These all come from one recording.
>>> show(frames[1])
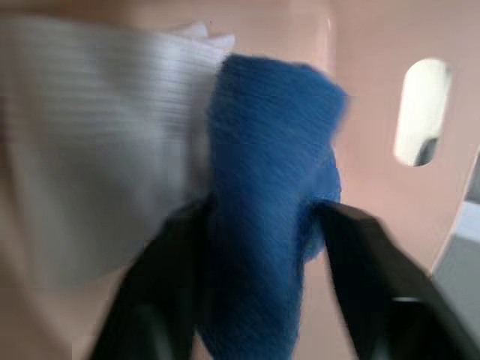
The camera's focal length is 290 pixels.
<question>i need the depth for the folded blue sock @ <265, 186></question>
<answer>72 millimeters</answer>
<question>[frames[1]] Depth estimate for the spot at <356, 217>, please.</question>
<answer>79 millimeters</answer>
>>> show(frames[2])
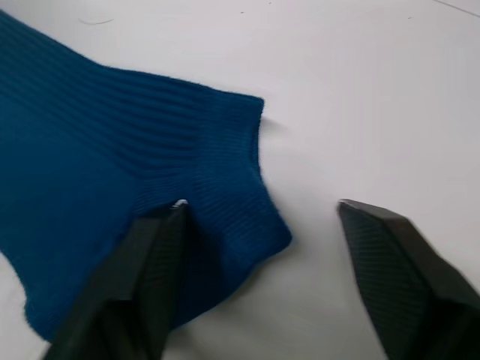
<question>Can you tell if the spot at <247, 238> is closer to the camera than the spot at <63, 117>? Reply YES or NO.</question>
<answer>YES</answer>
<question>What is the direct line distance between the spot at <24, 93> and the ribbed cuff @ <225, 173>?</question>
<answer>95 millimeters</answer>
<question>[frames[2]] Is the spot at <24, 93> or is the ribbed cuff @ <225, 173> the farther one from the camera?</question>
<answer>the spot at <24, 93></answer>
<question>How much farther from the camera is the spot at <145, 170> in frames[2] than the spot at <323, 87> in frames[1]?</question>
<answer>20 millimeters</answer>
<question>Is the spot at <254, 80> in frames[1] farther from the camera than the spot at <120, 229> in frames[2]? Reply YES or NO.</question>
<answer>NO</answer>
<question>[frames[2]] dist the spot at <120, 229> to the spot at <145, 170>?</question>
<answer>22 millimeters</answer>
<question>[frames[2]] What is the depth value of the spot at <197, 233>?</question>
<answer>95 millimeters</answer>
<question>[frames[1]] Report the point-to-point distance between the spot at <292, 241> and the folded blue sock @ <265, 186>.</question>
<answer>18 millimeters</answer>
